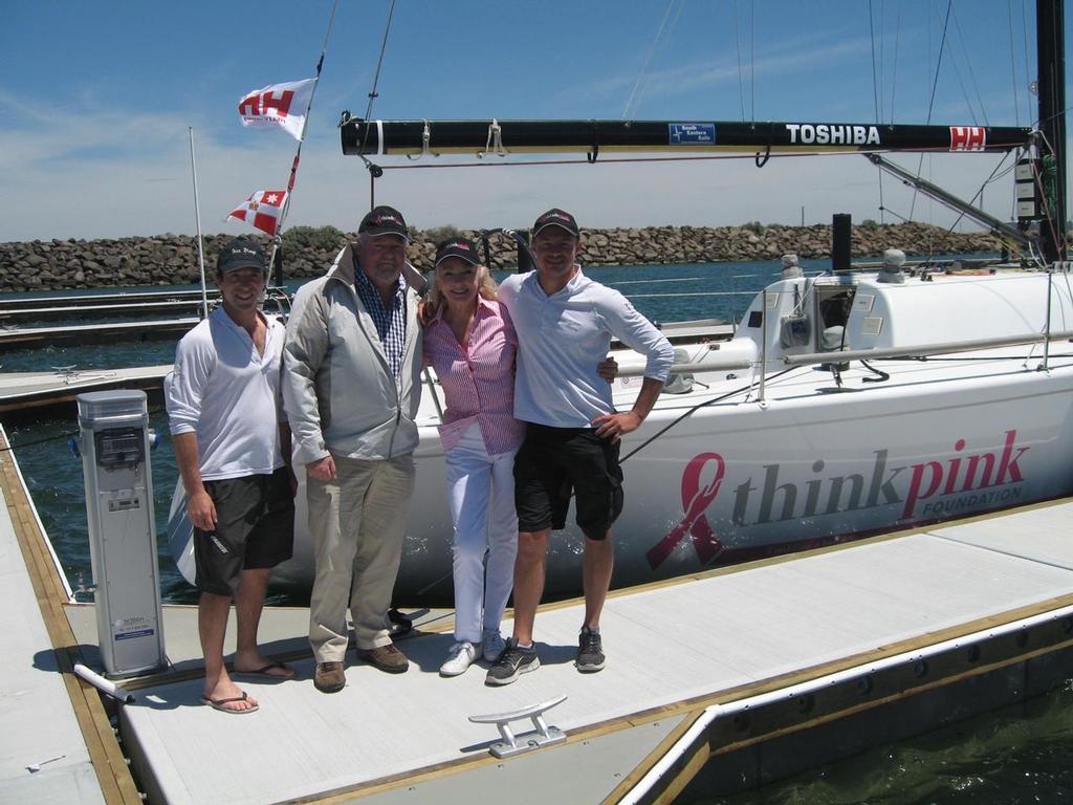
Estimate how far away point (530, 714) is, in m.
3.50
